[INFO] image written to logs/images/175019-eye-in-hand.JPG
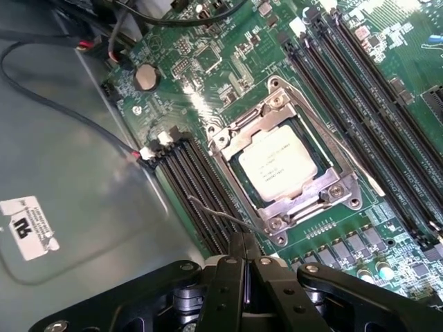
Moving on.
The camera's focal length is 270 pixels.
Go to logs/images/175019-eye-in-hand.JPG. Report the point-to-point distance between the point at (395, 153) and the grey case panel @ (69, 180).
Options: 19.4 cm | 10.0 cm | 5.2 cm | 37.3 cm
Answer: 19.4 cm
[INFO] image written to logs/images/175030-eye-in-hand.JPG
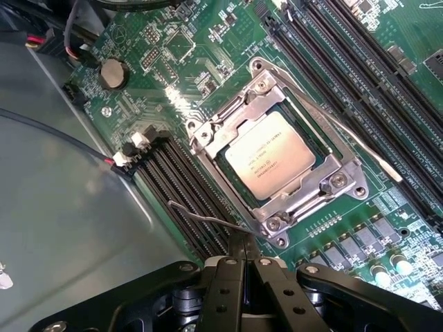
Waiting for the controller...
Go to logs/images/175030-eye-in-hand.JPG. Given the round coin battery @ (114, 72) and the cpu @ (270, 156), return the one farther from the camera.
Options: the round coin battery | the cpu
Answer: the round coin battery
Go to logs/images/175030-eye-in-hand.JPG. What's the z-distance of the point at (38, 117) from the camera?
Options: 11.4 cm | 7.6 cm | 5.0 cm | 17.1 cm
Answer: 17.1 cm
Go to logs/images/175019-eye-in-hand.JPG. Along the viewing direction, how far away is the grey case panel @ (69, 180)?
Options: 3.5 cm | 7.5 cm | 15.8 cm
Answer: 15.8 cm
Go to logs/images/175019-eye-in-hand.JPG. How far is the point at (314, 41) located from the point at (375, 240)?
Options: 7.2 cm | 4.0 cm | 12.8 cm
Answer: 12.8 cm
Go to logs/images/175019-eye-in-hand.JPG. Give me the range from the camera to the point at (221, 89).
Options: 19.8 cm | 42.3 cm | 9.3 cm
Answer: 19.8 cm
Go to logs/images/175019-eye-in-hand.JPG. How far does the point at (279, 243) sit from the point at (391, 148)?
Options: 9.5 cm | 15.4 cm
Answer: 9.5 cm
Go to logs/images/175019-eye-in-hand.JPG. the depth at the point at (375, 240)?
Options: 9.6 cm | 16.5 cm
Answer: 16.5 cm
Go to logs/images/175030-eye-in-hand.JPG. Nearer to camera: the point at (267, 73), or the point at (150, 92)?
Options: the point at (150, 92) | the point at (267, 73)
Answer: the point at (267, 73)
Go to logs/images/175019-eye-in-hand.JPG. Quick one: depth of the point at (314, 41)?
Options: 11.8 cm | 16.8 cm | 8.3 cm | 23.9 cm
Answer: 16.8 cm
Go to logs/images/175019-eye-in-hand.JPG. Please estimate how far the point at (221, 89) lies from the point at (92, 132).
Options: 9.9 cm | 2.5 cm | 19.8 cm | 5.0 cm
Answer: 9.9 cm
